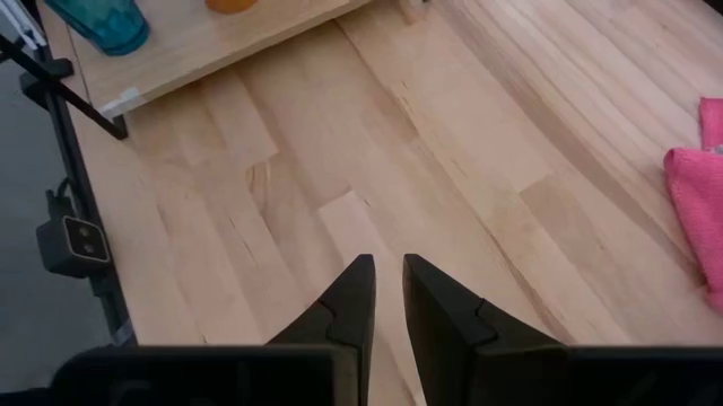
<question>What's the along-axis gap between the gripper tips and the teal tumbler at <106, 20>? Answer in cm. Digits only.</question>
<answer>30.1</answer>
<question>Is the teal tumbler at <106, 20> sitting left or right of the fingertips?</question>
<answer>left</answer>
